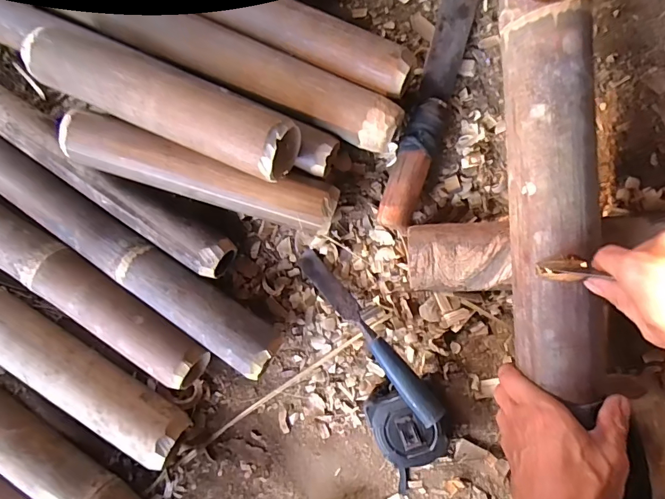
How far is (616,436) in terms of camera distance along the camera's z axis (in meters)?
0.326

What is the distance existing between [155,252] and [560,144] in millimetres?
409

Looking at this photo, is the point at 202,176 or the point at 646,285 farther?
the point at 202,176

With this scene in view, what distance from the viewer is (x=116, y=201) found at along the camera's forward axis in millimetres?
456

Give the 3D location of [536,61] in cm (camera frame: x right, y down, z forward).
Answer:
(16.4, -15.1, 33.7)

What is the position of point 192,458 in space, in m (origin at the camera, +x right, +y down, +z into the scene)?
(-0.175, 0.263, 0.525)

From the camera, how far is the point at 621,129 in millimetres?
431

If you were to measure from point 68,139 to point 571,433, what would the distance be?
0.521 m

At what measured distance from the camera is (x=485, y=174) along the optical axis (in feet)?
1.491

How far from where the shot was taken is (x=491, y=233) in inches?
16.14

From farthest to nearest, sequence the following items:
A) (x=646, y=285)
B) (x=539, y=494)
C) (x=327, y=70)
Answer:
(x=327, y=70) → (x=539, y=494) → (x=646, y=285)

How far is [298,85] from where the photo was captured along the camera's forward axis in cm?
42.0

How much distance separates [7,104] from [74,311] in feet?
0.834

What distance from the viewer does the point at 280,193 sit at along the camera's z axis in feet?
1.388

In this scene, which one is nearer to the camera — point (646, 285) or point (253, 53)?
point (646, 285)

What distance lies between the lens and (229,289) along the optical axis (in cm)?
49.7

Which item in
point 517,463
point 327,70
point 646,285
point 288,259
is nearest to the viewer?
point 646,285

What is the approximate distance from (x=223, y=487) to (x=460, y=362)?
336 mm

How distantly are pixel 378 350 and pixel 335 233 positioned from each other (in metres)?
0.139

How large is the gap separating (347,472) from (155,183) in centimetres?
39.4

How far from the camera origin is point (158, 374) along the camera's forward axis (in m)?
0.451

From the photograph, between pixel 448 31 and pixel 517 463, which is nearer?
pixel 517 463

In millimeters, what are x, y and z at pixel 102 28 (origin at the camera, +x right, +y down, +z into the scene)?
(-260, -250, 474)
